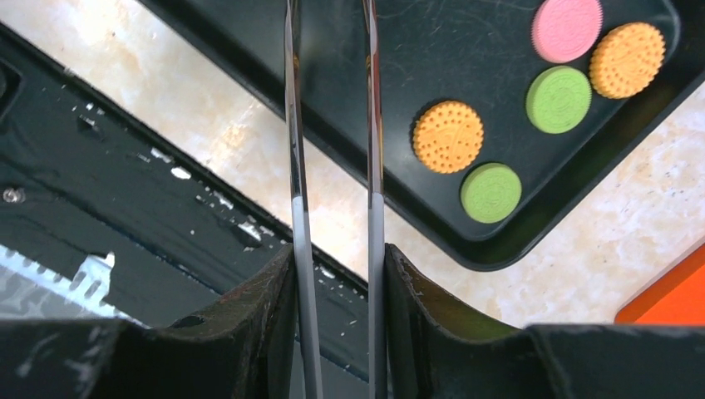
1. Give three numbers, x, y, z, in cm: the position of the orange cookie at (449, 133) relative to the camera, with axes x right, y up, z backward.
(6.5, 4.6, -24.1)
